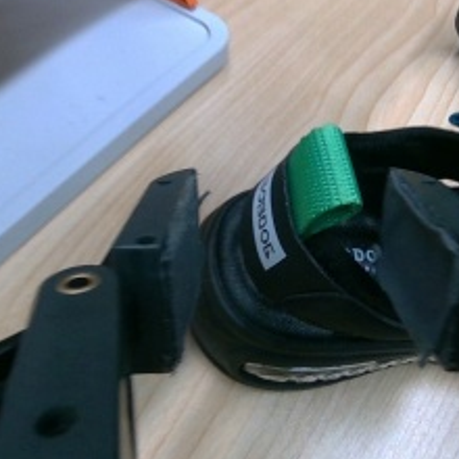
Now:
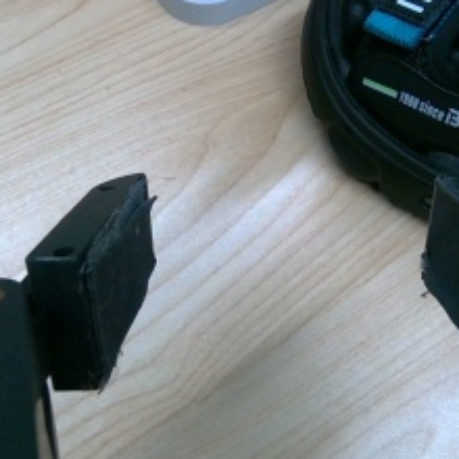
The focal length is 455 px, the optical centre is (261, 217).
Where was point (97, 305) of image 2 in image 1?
on the gripper
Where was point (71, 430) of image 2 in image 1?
out of view
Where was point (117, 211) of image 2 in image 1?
on the gripper
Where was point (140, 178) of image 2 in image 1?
on the gripper
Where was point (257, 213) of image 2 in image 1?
out of view
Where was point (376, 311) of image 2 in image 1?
out of view
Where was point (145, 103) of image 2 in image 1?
out of view
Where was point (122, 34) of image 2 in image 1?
out of view
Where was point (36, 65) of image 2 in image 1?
out of view
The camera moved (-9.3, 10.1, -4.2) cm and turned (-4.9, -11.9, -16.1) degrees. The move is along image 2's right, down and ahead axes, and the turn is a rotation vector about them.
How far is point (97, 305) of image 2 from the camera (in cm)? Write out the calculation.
In image 1: it moves with the camera, so can't triangulate
Depth ≈ 7.5 cm
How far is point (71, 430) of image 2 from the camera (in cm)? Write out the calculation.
In image 1: out of view, so can't triangulate
Depth ≈ 13.4 cm
